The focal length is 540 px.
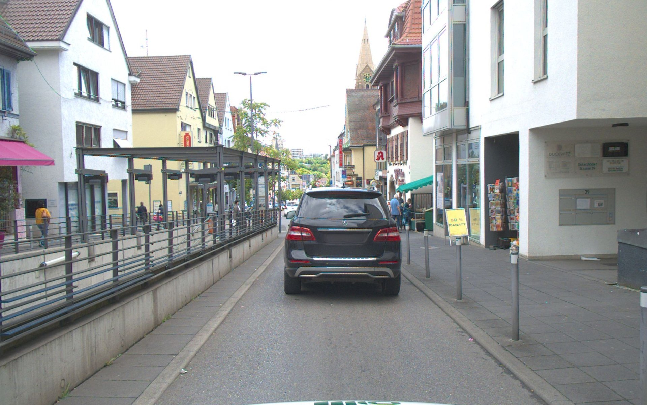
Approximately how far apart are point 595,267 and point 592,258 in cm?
172

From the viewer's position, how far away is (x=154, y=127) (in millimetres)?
44727

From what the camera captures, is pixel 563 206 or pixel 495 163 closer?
pixel 563 206

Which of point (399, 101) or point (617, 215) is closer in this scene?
point (617, 215)

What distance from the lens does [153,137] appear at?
147 ft

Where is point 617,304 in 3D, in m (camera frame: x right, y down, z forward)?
(3.91, 1.36, 7.37)

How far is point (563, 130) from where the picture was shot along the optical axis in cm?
1261

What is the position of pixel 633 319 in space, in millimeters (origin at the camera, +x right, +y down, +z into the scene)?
(3622, 1365, 6481)

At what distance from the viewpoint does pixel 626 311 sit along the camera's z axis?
6.93 m

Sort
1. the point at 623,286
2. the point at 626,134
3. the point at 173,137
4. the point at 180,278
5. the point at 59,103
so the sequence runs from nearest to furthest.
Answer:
the point at 180,278 → the point at 623,286 → the point at 626,134 → the point at 59,103 → the point at 173,137

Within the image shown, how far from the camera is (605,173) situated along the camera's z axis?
12.6 metres

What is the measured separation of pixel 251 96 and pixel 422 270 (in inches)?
780

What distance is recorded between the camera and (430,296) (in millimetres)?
8894

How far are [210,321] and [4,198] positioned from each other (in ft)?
53.9

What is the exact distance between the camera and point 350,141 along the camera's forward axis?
212 feet

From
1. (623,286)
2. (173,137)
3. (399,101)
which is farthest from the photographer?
(173,137)

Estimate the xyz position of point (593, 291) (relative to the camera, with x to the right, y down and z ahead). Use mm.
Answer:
(4122, 1360, 8461)

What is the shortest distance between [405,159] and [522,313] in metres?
23.8

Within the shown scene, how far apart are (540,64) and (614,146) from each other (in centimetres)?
256

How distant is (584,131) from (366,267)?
7450 mm

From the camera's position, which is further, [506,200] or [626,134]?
[506,200]

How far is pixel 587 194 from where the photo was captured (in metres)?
12.6

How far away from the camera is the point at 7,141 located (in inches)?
810
